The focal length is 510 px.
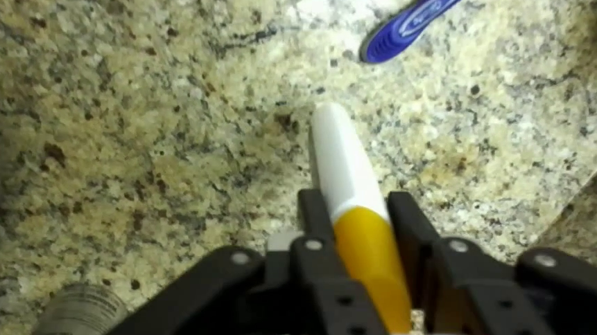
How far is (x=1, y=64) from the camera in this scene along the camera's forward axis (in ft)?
0.835

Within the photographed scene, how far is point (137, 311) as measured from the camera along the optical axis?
10.0 centimetres

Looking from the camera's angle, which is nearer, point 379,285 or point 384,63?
point 379,285

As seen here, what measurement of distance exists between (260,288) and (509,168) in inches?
8.87

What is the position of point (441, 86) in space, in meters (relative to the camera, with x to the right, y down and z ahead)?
(0.076, -0.044, 0.279)

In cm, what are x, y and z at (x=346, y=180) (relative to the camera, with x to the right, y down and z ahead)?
(1.6, 0.4, 17.2)

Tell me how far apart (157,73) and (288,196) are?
100 millimetres

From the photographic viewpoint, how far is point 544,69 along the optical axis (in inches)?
11.04

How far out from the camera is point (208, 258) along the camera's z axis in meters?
0.120

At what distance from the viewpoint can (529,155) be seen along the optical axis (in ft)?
0.978

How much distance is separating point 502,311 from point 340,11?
0.639ft

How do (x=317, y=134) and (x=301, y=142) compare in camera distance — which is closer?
(x=317, y=134)

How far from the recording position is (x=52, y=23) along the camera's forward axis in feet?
0.819

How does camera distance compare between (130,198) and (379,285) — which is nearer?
(379,285)

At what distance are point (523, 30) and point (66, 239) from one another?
278 mm

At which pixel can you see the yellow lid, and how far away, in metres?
[368,252], 0.142 metres

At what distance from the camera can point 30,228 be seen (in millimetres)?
288

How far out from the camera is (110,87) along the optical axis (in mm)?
264
